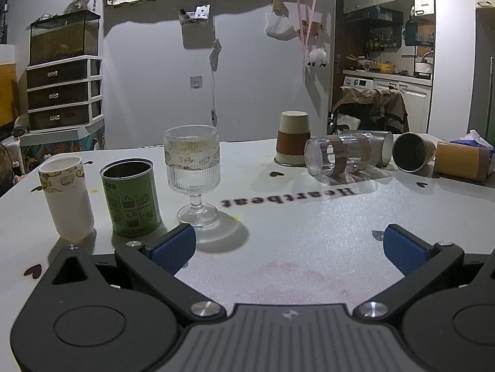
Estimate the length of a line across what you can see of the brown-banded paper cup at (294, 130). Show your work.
Physical size ~ 11.2 cm
Opposite edges: (289, 165), (297, 111)
Apparent size = sqrt((297 - 289)**2 + (165 - 111)**2) = 55 px
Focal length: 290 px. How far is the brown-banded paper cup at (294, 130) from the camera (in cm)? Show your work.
Depth = focal length * physical size / apparent size = 290 * 11.2 / 55 = 59.1 cm
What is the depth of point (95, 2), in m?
0.934
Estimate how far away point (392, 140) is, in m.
0.585
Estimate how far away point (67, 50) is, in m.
0.822
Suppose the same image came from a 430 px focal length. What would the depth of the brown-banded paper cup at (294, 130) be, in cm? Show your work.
Depth = focal length * physical size / apparent size = 430 * 11.2 / 55 = 87.6 cm
